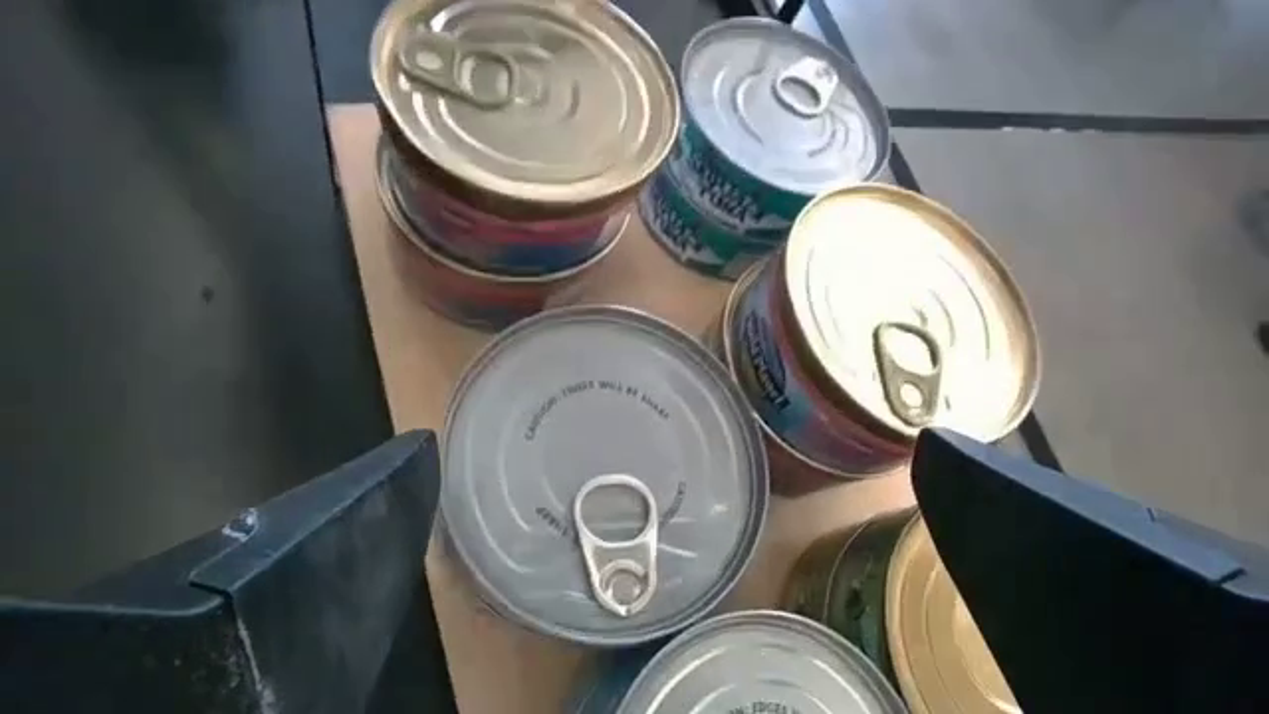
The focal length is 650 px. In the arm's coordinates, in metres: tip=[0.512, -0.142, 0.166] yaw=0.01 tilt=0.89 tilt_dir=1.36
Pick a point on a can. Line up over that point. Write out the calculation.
Can: pixel (605, 463)
Going straight down, the gripper lands at: (607, 542)
Gap right in the picture: about -0.002 m
Gap up in the picture: about 0.021 m
Picture right, in the arm's axes = (cos(yaw), sin(yaw)) = (cos(0.01), sin(0.01)) = (1.000, 0.010)
Picture up, in the arm's axes = (-sin(yaw), cos(yaw)) = (-0.010, 1.000)
Move = gap right * picture right + gap up * picture up = -0.002 * (1.000, 0.010) + 0.021 * (-0.010, 1.000) = (-0.002, 0.021) m
Goal = tip + move = (0.512, -0.142) + (-0.002, 0.021) = (0.510, -0.121) m
Length of the move = sqrt((-0.002)^2 + 0.021^2) = 0.021 m
Already lined up (within 0.02 m)? 0.021 >= 0.02, so no
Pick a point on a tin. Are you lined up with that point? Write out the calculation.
Tin: pixel (869, 586)
Going straight down, the gripper lands at: (607, 542)
Gap right in the picture: about 0.079 m
Gap up in the picture: about -0.005 m
Picture right, in the arm's axes = (cos(yaw), sin(yaw)) = (cos(0.01), sin(0.01)) = (1.000, 0.010)
Picture up, in the arm's axes = (-sin(yaw), cos(yaw)) = (-0.010, 1.000)
Move = gap right * picture right + gap up * picture up = 0.079 * (1.000, 0.010) + (-0.005) * (-0.010, 1.000) = (0.079, -0.004) m
Goal = tip + move = (0.512, -0.142) + (0.079, -0.004) = (0.591, -0.146) m
Length of the move = sqrt(0.079^2 + (-0.004)^2) = 0.079 m
Lined up (within 0.02 m)? 0.079 >= 0.02, so no
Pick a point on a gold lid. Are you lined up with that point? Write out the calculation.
Gold lid: pixel (905, 296)
Going straight down, the gripper lands at: (607, 542)
Gap right in the picture: about 0.086 m
Gap up in the picture: about 0.073 m
Picture right, in the arm's axes = (cos(yaw), sin(yaw)) = (cos(0.01), sin(0.01)) = (1.000, 0.010)
Picture up, in the arm's axes = (-sin(yaw), cos(yaw)) = (-0.010, 1.000)
Move = gap right * picture right + gap up * picture up = 0.086 * (1.000, 0.010) + 0.073 * (-0.010, 1.000) = (0.085, 0.074) m
Goal = tip + move = (0.512, -0.142) + (0.085, 0.074) = (0.597, -0.068) m
Length of the move = sqrt(0.085^2 + 0.074^2) = 0.113 m
Lined up (within 0.02 m)? 0.113 >= 0.02, so no
